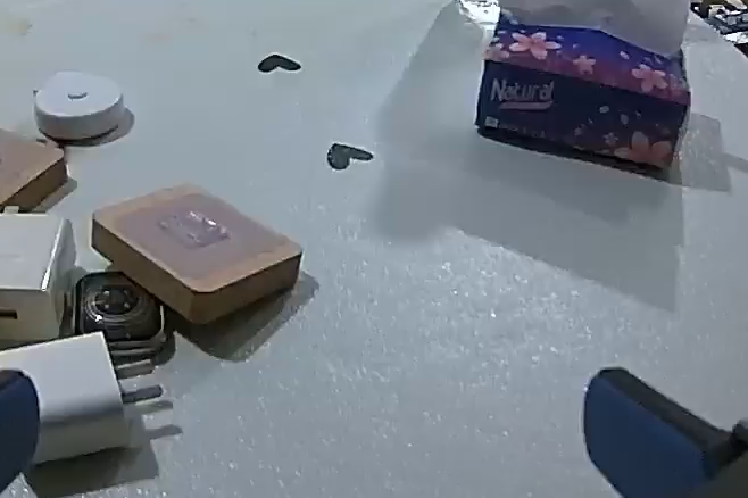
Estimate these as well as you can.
Question: Considering only width, is the purple tissue box at pixel 556,83 too wide to pass between fingers opened to 4 centimetres? Write 1 for yes and 0 for no.
Answer: 1

Question: Which direction, right or left, would a robot push the purple tissue box at pixel 556,83 to get it to the white charger cube at pixel 13,289?
Answer: left

Question: For moving the purple tissue box at pixel 556,83 to the white charger cube at pixel 13,289, state the direction in the image: up or down.
Answer: down

